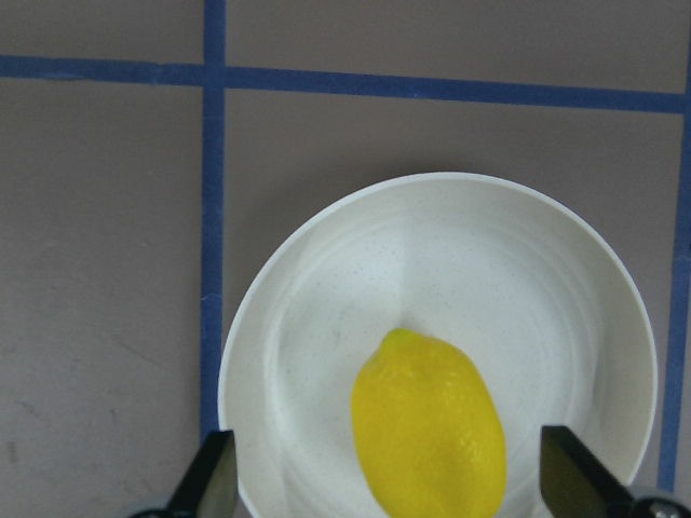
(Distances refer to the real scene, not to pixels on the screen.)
how far apart the point at [425, 250] and the point at [70, 221]
Answer: 6.5 inches.
how far apart the point at [452, 471] and the point at [275, 52]
Answer: 7.6 inches.
how far apart the point at [200, 178] and the point at [574, 173]
Answer: 7.1 inches.
Camera-to-point at [200, 178] range?
Answer: 9.2 inches.
how far away is the point at [275, 52] from the camera in this shot
Answer: 9.0 inches.
is the point at [452, 471] closer than 20 inches to the camera
Answer: Yep.
how far away is the point at [574, 134] from the camera in this shot
Answer: 9.6 inches.
Compute the depth of the point at [70, 221] in camera coordinates.
Answer: 9.1 inches.
